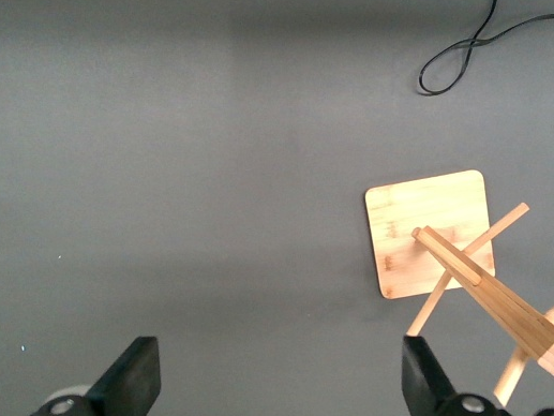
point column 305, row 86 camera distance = 22.0 in
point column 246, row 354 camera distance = 24.6 in
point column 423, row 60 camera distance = 21.2 in
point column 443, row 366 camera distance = 23.6 in
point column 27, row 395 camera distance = 26.4 in
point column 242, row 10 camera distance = 21.8 in
